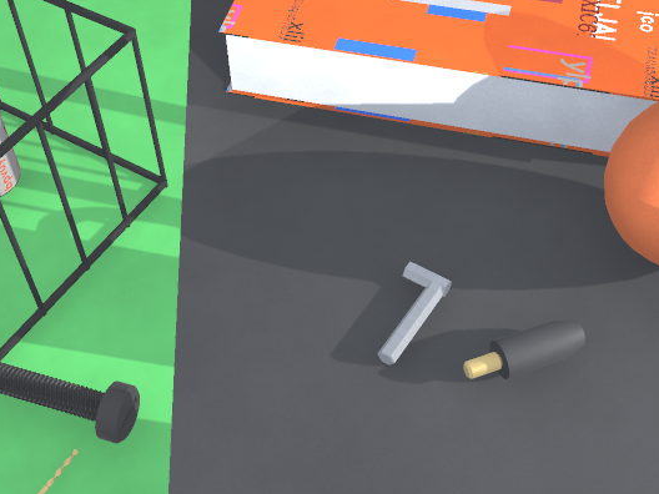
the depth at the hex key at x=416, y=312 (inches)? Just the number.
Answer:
12.2
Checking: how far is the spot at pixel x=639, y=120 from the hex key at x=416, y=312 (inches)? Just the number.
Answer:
3.6
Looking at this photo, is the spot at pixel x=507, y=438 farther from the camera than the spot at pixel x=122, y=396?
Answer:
Nope.
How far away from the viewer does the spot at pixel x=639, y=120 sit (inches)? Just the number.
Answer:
12.1
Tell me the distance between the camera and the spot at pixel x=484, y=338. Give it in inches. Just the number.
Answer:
12.2
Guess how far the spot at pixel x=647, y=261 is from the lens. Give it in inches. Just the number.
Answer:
13.0
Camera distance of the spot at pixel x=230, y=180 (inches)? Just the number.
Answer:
14.0
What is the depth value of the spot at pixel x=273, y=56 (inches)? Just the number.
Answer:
14.4
